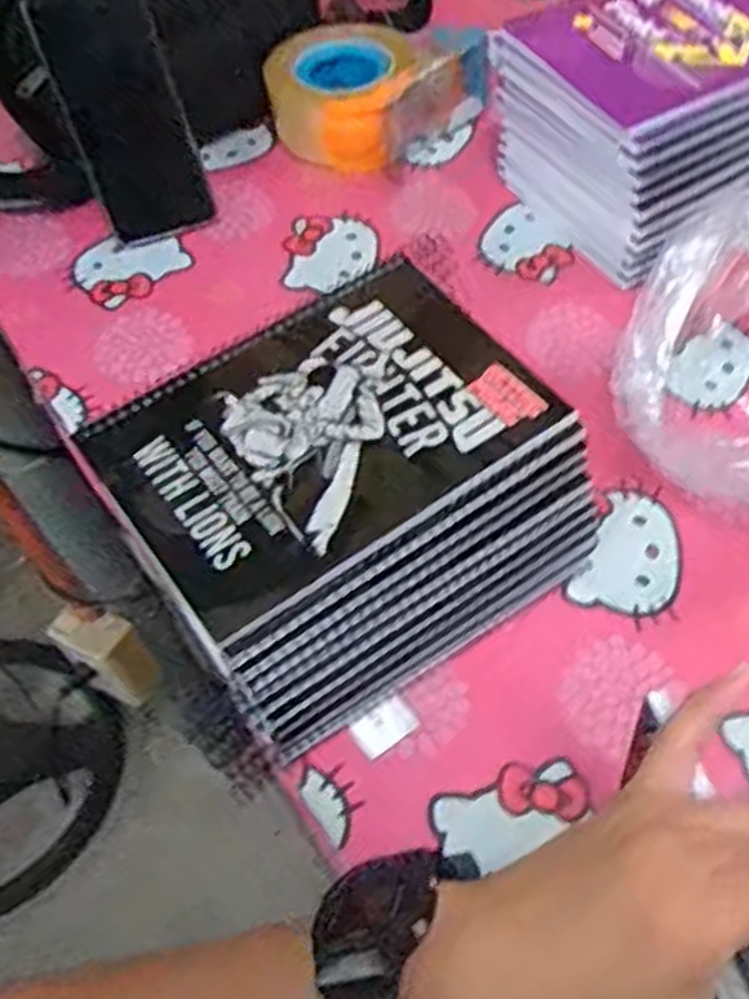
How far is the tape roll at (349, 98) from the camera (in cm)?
73.9
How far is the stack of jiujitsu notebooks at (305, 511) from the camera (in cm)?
49.1
